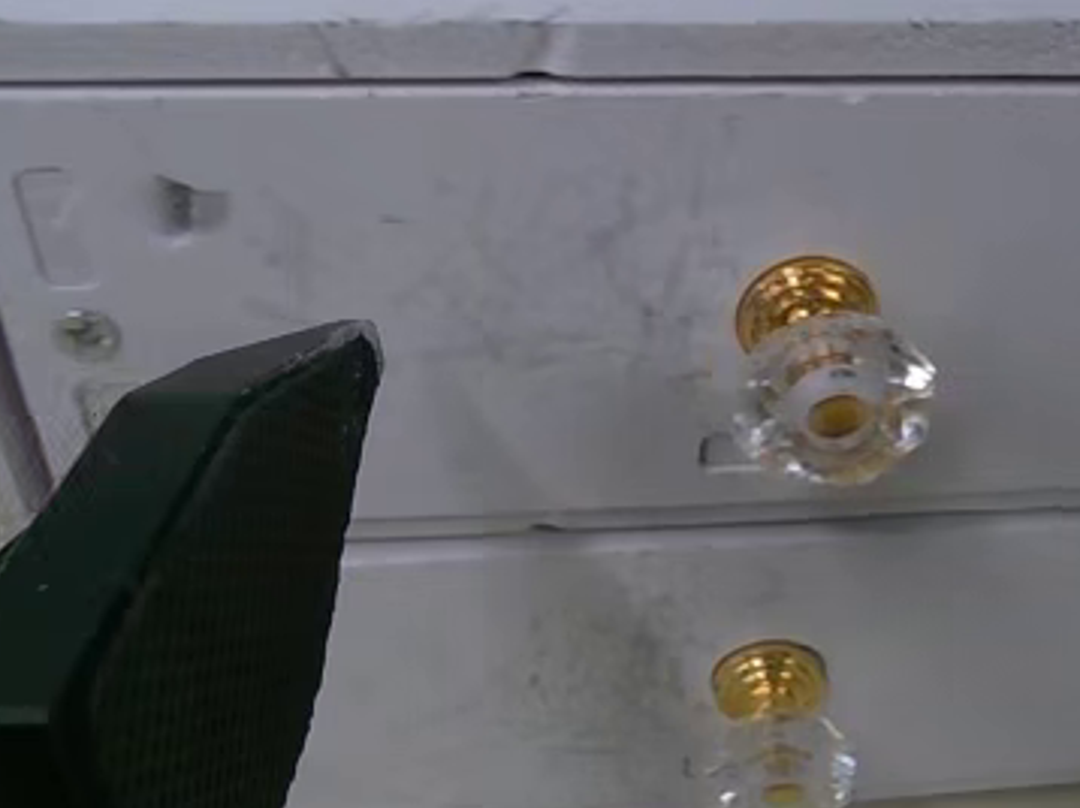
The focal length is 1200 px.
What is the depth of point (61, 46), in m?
0.10
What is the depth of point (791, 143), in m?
0.11
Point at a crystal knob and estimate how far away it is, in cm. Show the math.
Location: (779, 776)
Endpoints: (719, 738), (843, 738)
Apparent span = 843 - 719 = 124 px
Actual span ≈ 1.5 cm
Depth = focal length · actual span / apparent span = 1200 · 1.5 / 124 = 14.5 cm
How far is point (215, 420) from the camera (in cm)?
7.2
